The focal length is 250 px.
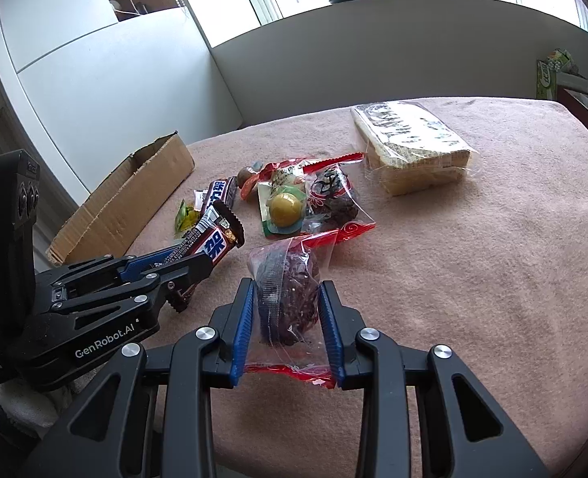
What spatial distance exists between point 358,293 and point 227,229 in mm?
101

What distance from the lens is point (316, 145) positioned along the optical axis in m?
0.275

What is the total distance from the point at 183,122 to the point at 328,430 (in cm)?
72.7

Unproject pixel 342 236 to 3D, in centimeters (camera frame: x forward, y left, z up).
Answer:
(15.8, -3.1, 0.2)

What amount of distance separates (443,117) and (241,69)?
0.717 meters

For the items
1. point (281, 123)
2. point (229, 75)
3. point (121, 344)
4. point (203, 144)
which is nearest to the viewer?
point (121, 344)

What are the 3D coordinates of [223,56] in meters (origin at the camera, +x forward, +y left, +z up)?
(0.656, 0.237, 0.615)

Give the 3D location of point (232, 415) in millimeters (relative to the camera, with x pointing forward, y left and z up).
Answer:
(111, 33, -100)

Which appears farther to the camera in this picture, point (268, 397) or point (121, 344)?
point (268, 397)

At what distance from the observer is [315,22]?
20.38 inches

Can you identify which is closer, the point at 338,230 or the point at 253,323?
the point at 253,323

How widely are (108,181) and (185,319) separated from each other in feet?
1.167

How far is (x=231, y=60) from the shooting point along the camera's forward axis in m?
0.665

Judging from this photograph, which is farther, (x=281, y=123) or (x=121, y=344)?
(x=281, y=123)

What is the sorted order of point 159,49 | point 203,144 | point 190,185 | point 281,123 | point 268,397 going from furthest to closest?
point 159,49 > point 203,144 > point 281,123 > point 190,185 > point 268,397

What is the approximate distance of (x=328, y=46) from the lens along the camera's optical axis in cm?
57.0

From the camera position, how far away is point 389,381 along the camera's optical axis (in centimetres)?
5.7

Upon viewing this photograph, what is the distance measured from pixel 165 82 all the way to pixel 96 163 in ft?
1.011

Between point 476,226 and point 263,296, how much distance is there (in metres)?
0.145

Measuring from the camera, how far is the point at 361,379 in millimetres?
65

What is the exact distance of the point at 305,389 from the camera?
4.45 inches

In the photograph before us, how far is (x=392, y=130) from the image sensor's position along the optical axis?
180 mm

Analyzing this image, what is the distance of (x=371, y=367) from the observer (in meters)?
0.068
